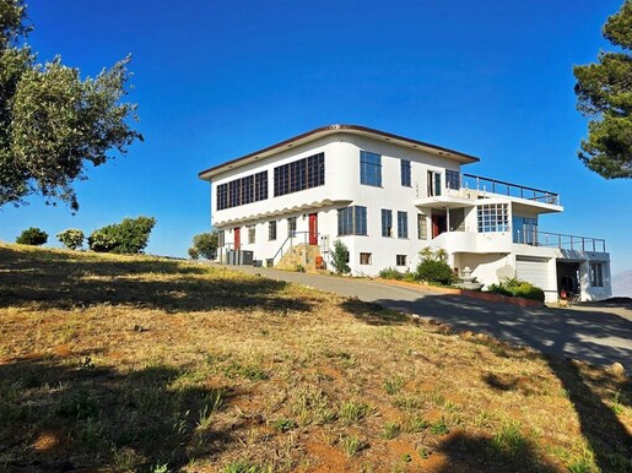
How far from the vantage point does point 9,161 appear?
27.3ft

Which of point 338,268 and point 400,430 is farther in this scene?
point 338,268

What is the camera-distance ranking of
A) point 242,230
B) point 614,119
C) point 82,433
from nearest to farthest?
point 82,433, point 614,119, point 242,230

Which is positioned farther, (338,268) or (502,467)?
(338,268)

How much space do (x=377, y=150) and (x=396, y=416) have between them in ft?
83.5

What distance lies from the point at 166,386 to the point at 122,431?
103 cm

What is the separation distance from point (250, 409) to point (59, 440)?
1529 mm

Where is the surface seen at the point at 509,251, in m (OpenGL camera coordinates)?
(11.78, -0.93, -28.29)

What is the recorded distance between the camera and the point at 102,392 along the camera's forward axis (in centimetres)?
443

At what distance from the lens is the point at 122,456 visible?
10.9 feet

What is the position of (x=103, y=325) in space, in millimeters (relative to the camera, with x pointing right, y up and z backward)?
(-3163, -1332, -7214)

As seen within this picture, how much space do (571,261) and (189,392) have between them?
114 feet

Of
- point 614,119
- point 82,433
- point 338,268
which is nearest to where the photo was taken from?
point 82,433

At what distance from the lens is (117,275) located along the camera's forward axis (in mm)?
13879

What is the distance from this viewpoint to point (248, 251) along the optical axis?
31.2m

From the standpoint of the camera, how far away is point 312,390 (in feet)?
16.3

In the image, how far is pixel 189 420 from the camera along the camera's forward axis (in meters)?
3.99

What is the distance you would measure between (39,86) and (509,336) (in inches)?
418

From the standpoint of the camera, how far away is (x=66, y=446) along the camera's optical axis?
3.43 m

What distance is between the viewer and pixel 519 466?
3904 mm

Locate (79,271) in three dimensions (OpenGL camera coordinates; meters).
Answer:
(-6.87, -1.02, -14.11)

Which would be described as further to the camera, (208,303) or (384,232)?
(384,232)

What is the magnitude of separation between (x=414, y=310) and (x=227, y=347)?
7974 mm
